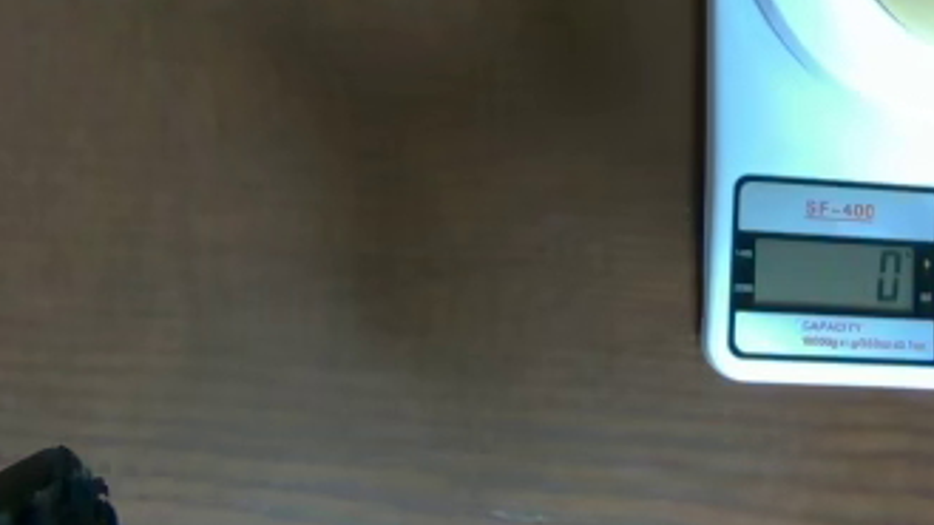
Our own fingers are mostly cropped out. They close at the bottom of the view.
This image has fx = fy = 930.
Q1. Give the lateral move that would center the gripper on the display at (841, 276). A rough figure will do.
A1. Right: 9 centimetres

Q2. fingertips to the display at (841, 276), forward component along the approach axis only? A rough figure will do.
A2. 17 centimetres

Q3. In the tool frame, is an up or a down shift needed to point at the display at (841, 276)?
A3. Down

